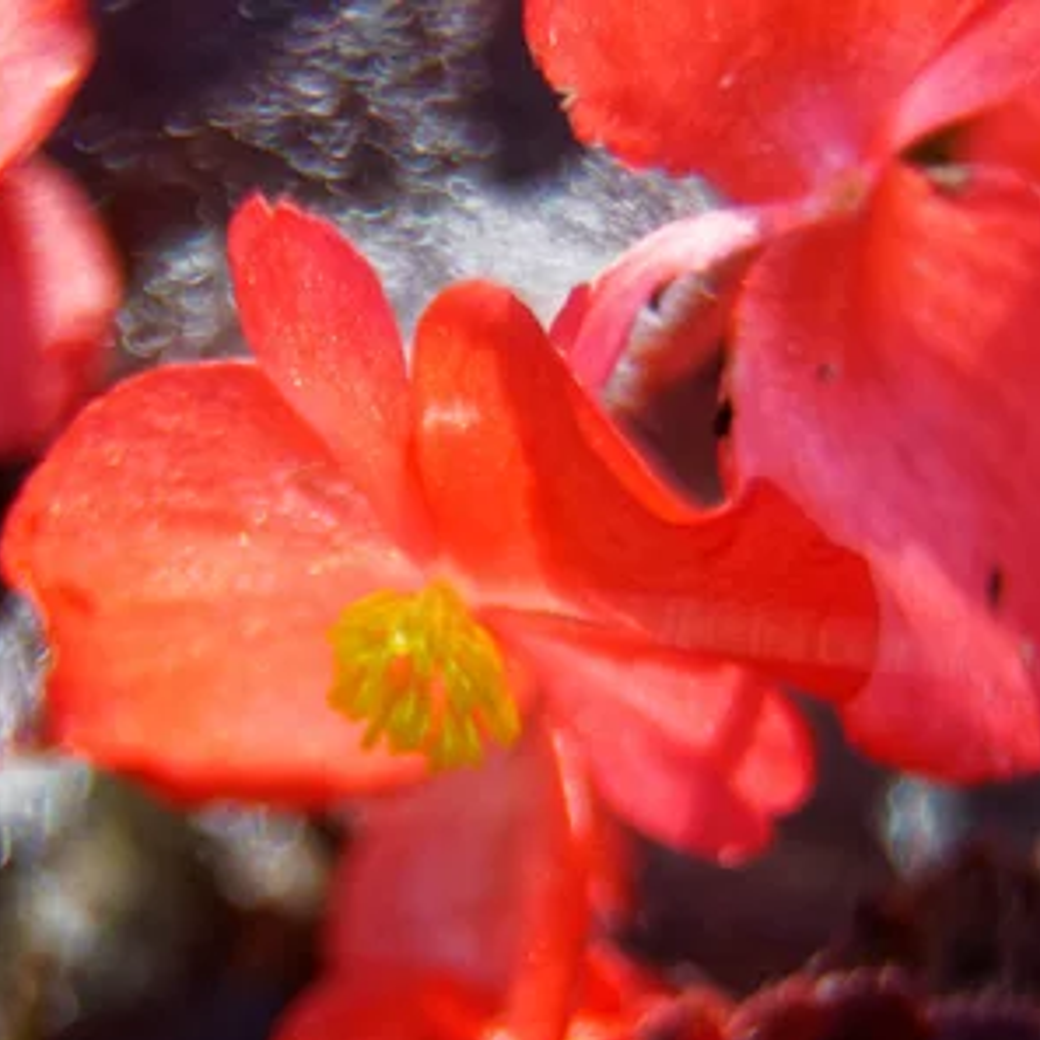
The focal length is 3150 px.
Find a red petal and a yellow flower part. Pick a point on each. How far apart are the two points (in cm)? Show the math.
Red petal: pixel (940, 449), depth ~ 8.7 cm
Yellow flower part: pixel (421, 677), depth ~ 8.8 cm
Difference across the image ~ 1.6 cm
Depth difference = 8.8 - 8.7 = 0.1 cm
Straight-line distance = sqrt(difference across the image**2 + depth difference**2) = sqrt(1.6**2 + 0.1**2) = 1.6 cm
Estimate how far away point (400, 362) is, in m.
0.080
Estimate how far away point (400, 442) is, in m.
0.083
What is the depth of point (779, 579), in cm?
7.8
